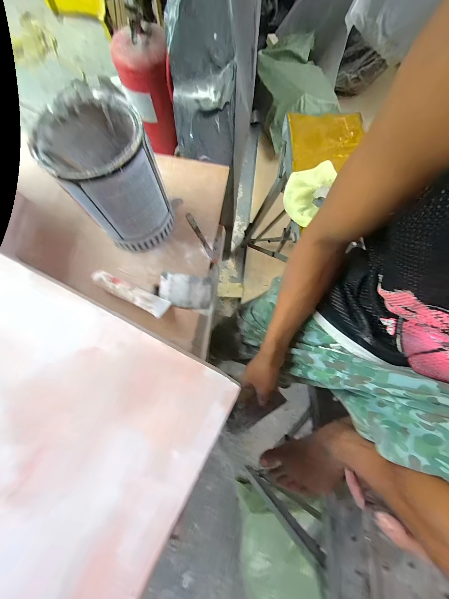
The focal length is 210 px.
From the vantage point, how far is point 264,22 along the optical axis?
5.943 feet

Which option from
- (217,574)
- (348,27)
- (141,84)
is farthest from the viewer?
(348,27)

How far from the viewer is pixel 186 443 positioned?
27.0 centimetres

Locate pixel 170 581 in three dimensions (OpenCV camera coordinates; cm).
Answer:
(-22.8, 120.6, 88.9)

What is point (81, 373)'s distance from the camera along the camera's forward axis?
0.932 feet

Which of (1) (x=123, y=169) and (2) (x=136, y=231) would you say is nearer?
(1) (x=123, y=169)

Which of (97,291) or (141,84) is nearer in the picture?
(97,291)

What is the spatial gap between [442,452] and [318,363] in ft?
0.574

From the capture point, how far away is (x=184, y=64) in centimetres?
68.1

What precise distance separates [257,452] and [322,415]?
2.418ft

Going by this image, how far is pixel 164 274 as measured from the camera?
46.6cm

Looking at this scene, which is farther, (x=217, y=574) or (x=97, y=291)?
(x=217, y=574)

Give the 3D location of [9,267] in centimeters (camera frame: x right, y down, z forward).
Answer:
(-32.5, -4.8, 32.7)

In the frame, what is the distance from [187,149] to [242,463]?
1329mm

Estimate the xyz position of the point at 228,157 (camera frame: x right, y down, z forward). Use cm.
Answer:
(1.5, -53.2, 81.1)

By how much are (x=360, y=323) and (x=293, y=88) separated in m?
1.689

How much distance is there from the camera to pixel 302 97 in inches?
49.38

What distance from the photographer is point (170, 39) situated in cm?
65.2

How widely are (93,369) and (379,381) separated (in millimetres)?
383

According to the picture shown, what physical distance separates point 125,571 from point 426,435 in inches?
13.91

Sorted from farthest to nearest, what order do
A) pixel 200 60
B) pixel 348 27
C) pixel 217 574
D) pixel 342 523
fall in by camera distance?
pixel 348 27, pixel 217 574, pixel 200 60, pixel 342 523

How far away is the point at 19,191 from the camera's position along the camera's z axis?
0.523 meters

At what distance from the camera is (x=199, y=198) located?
553 millimetres
